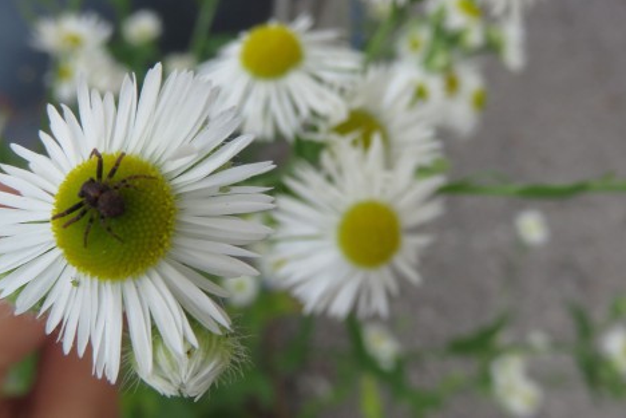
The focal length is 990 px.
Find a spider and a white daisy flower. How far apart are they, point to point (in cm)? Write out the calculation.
Spider: pixel (100, 198), depth ≈ 6.9 cm
White daisy flower: pixel (123, 220), depth ≈ 7.2 cm
Gap in the image plane ≈ 0.2 cm
Depth gap = 7.2 − 6.9 = 0.3 cm
Distance = √(gap in the image plane² + depth gap²) = √(0.2² + 0.3²) = 0.4 cm
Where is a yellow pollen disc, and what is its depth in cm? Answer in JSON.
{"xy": [126, 225], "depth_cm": 7.2}
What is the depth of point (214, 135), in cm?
7.1
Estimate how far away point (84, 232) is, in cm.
7.1
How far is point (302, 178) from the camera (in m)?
0.098
